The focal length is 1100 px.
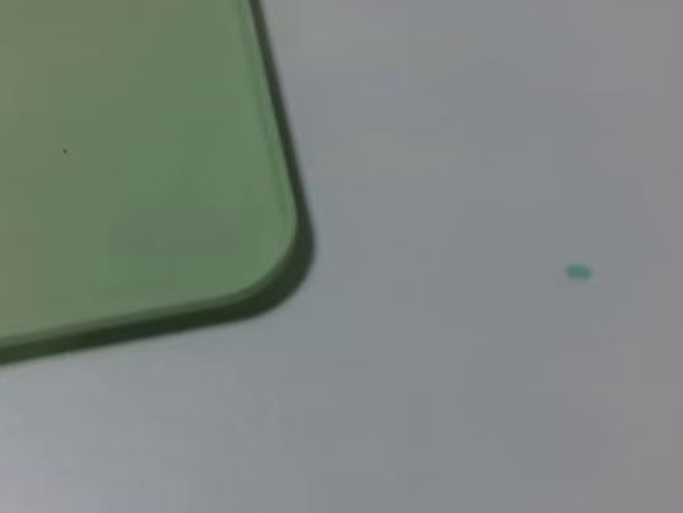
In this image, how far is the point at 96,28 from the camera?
467 millimetres

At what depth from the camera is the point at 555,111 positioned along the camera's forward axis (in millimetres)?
443

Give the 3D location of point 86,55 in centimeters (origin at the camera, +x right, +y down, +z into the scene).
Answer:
(-10.7, -8.5, 45.9)

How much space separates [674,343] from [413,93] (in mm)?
142

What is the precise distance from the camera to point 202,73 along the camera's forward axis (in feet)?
1.486

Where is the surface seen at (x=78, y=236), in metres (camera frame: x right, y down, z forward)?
(-0.099, -0.008, 0.414)

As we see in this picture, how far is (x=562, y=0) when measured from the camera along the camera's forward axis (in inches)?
18.64

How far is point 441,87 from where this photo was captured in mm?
451

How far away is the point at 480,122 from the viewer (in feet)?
1.448

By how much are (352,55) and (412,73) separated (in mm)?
27

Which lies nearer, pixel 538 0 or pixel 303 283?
pixel 303 283

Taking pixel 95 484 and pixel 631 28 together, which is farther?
pixel 631 28

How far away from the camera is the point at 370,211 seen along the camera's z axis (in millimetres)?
421

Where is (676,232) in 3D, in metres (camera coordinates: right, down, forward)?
(0.123, -0.009, 0.414)

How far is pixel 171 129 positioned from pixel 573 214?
16.0cm

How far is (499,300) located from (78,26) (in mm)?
215

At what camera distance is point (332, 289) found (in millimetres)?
404

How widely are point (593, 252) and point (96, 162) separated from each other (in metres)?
0.193

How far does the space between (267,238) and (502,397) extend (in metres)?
0.104

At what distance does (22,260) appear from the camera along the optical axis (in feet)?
1.342
